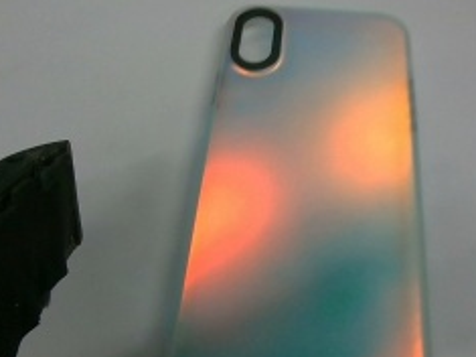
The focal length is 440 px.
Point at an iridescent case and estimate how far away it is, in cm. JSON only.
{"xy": [302, 315], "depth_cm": 13.5}
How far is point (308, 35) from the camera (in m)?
0.188
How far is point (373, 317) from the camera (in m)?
0.135
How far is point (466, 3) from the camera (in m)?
0.196
